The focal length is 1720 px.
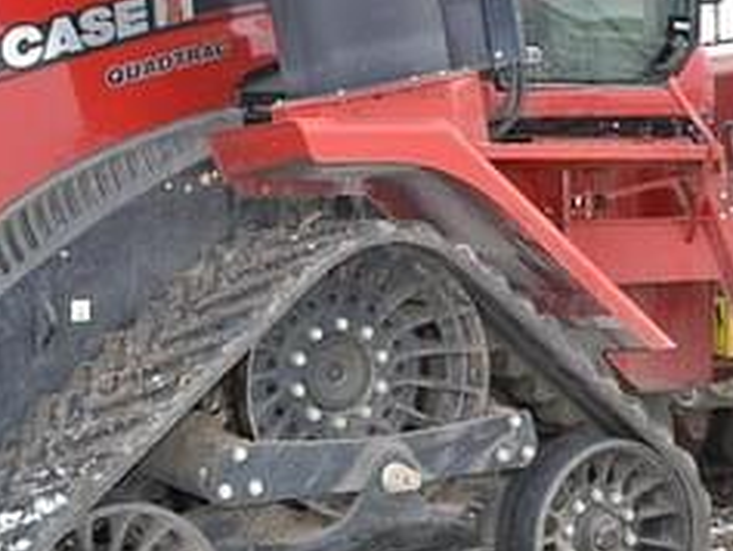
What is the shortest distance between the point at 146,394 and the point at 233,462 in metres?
0.29

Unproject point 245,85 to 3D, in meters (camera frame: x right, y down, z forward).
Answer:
(-0.38, -0.60, 5.42)

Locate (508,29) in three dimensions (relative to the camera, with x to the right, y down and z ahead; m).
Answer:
(0.45, -0.78, 5.42)

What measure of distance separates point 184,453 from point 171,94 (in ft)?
3.80

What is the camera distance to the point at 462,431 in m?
5.03

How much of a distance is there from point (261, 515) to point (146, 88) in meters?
1.32

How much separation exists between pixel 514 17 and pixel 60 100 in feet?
4.76

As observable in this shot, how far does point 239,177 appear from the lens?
5.15 metres

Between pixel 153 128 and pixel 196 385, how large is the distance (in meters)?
1.00

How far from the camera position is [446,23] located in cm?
534

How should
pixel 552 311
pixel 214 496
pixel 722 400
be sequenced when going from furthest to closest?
pixel 722 400 > pixel 552 311 > pixel 214 496

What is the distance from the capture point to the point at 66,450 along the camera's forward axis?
4626 millimetres

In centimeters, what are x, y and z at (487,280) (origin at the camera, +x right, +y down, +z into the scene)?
(35, 1, 506)

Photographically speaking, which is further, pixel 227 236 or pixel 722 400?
pixel 722 400

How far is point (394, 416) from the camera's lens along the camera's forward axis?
198 inches

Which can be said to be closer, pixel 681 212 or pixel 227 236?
pixel 227 236

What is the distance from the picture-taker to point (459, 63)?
17.5 ft

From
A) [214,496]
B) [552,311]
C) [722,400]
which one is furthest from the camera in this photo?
[722,400]

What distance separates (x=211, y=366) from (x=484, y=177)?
106 cm

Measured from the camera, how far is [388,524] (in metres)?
4.97

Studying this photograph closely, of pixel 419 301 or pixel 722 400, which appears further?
pixel 722 400

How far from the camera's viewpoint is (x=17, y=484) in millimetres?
4597

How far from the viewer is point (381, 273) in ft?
16.4
